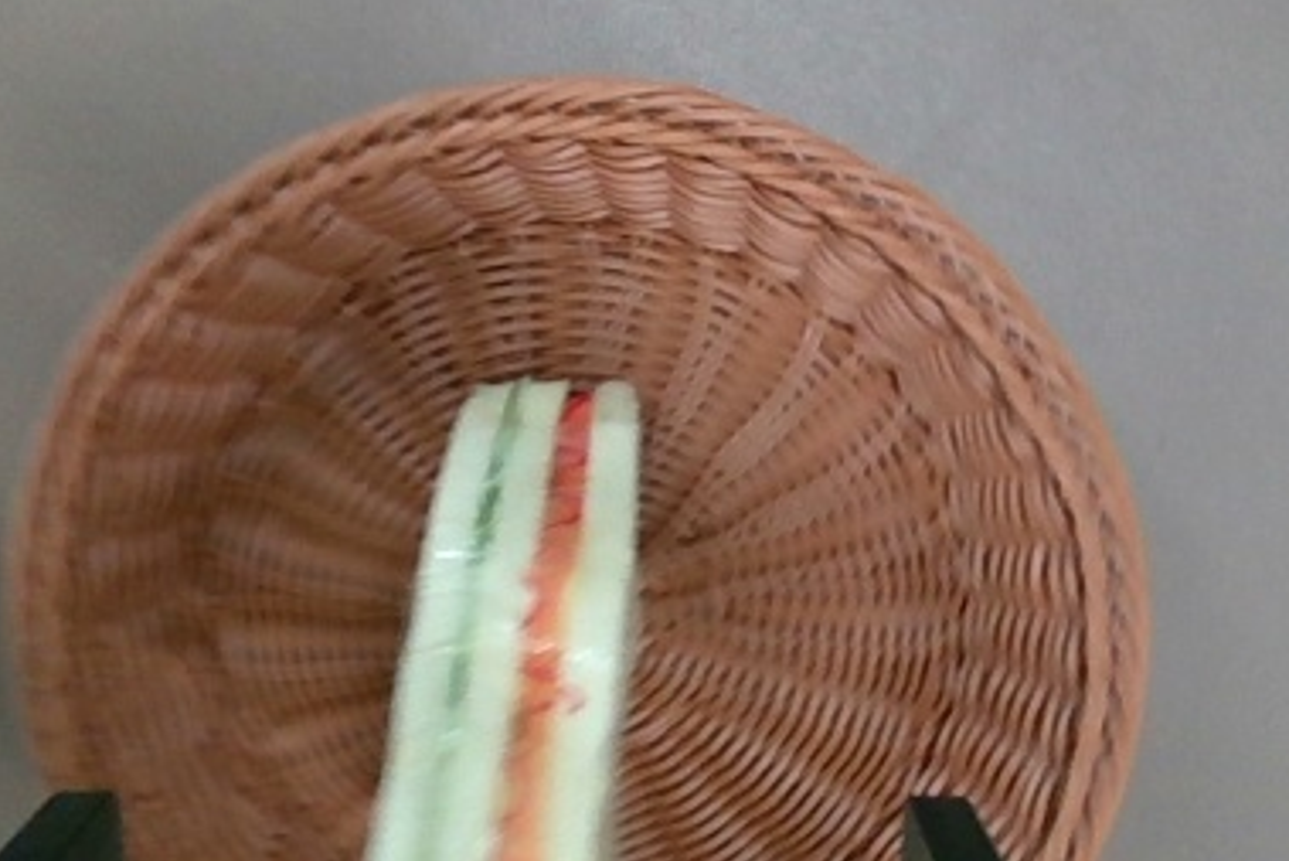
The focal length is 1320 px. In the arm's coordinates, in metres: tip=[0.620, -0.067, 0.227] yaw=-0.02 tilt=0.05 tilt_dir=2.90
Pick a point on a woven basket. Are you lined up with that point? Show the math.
Woven basket: at (896, 604)
Going straight down, the gripper lands at: (599, 508)
Gap right in the picture ≈ 0.079 m
Gap up in the picture ≈ -0.040 m
Picture right, in the arm's axes = (cos(yaw), sin(yaw)) = (cos(-0.02), sin(-0.02)) = (1.000, -0.020)
Picture up, in the arm's axes = (-sin(yaw), cos(yaw)) = (0.020, 1.000)
Move = gap right * picture right + gap up * picture up = 0.079 * (1.000, -0.020) + (-0.040) * (0.020, 1.000) = (0.078, -0.042) m
Target = tip + move = (0.620, -0.067) + (0.078, -0.042) = (0.698, -0.109) m
Distance to move = sqrt(0.078^2 + (-0.042)^2) = 0.089 m
Lined up (within 0.02 m)? 0.089 >= 0.02, so no
